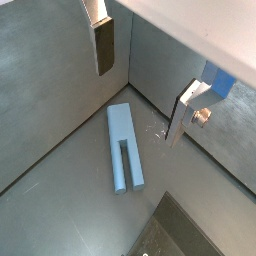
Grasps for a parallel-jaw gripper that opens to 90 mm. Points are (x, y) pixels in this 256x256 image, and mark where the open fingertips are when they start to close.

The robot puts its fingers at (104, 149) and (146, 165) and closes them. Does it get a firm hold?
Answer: Yes

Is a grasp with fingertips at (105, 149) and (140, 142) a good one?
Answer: Yes

